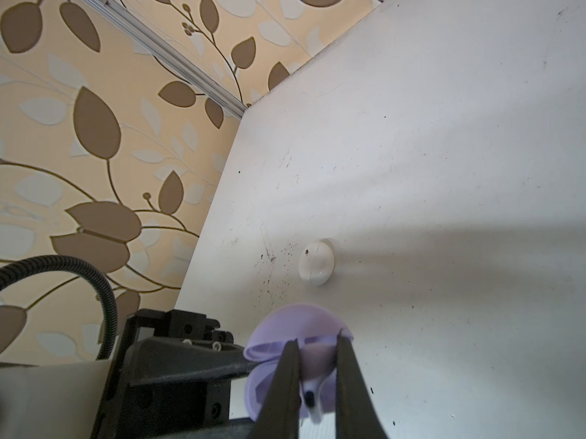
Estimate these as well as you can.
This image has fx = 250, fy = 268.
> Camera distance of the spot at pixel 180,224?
The spot at pixel 180,224 sits about 70.6 centimeters away.
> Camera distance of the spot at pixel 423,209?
The spot at pixel 423,209 sits about 23.0 centimeters away.
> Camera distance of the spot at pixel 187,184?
The spot at pixel 187,184 sits about 72.6 centimeters away.
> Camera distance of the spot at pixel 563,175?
The spot at pixel 563,175 sits about 15.7 centimeters away.
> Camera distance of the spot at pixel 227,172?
The spot at pixel 227,172 sits about 68.8 centimeters away.
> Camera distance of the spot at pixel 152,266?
The spot at pixel 152,266 sits about 65.7 centimeters away.
